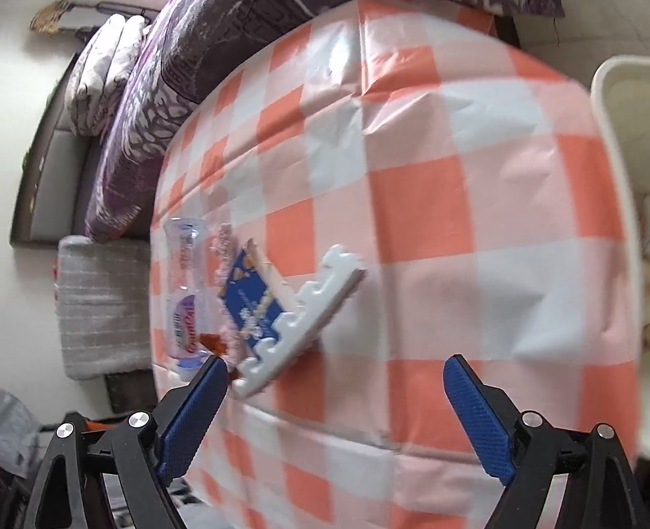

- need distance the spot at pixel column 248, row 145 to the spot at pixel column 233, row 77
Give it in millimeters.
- 167mm
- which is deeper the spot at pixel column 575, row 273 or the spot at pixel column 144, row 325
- the spot at pixel column 144, row 325
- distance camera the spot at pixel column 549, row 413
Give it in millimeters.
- 100mm
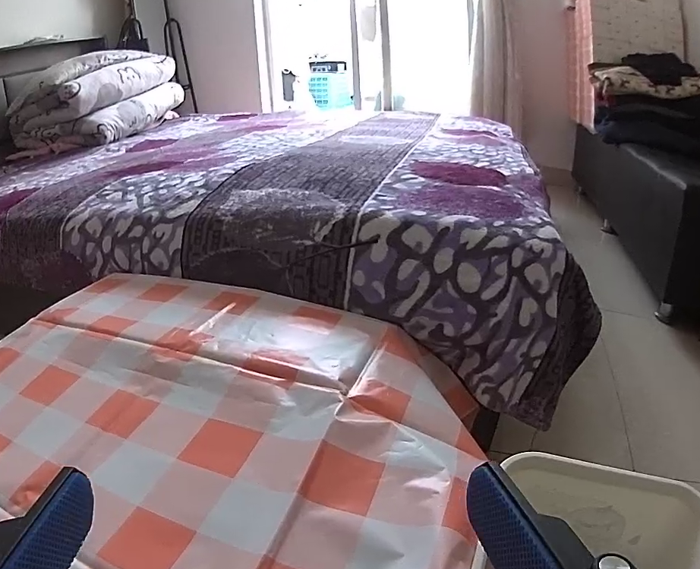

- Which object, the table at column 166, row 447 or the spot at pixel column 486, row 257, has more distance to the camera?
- the spot at pixel column 486, row 257
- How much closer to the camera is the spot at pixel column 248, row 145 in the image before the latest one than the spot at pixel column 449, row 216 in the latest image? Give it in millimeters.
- 357mm
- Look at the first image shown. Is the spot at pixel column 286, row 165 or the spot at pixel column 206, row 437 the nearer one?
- the spot at pixel column 286, row 165
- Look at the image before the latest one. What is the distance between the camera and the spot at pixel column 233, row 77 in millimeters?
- 331mm
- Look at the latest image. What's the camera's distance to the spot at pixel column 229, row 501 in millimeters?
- 317mm
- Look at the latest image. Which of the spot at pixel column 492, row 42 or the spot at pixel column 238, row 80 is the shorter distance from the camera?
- the spot at pixel column 492, row 42
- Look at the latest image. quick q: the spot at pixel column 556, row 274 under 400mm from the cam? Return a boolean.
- false
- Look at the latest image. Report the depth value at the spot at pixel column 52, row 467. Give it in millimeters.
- 328mm
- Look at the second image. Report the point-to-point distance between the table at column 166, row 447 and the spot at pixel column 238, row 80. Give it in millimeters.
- 2712mm
